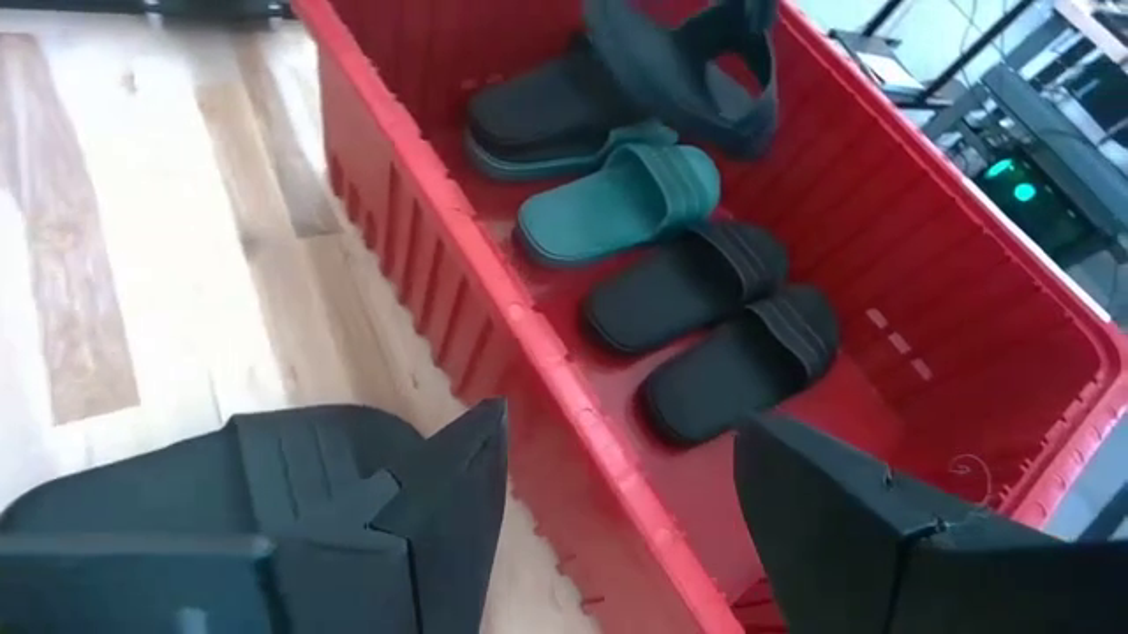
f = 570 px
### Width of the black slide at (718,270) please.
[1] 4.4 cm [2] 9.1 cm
2

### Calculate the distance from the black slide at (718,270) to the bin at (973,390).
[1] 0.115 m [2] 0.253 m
2

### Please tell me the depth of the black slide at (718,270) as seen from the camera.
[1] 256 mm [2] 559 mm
2

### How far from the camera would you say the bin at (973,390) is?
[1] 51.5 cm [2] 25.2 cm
1

